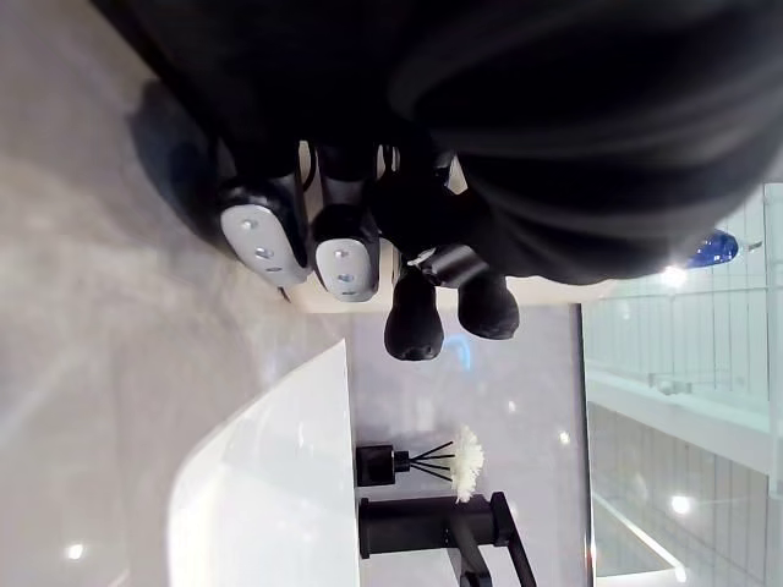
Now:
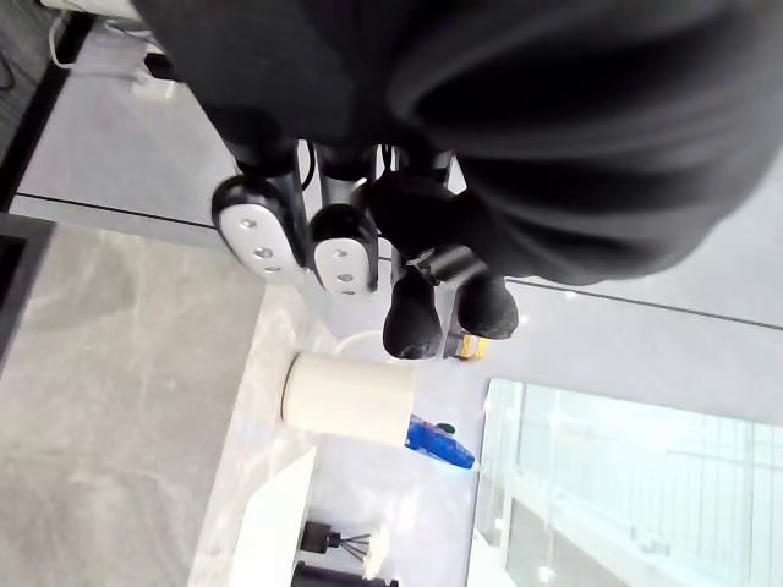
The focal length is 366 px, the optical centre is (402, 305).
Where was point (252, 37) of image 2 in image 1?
on the gripper
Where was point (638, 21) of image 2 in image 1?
on the gripper
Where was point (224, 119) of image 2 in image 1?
on the gripper
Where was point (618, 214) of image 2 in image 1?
on the gripper
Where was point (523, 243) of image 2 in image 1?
on the gripper
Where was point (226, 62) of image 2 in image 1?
on the gripper
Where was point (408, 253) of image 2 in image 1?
on the gripper
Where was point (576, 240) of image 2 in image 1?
on the gripper
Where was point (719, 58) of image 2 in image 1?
on the gripper
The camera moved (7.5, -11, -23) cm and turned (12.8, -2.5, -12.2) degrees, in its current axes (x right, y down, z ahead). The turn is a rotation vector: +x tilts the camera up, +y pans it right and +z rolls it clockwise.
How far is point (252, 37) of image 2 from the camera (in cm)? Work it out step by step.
In image 1: it moves with the camera, so can't triangulate
Depth by eye ≈ 5.5 cm
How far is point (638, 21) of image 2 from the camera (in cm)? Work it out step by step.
In image 1: it moves with the camera, so can't triangulate
Depth by eye ≈ 3.7 cm
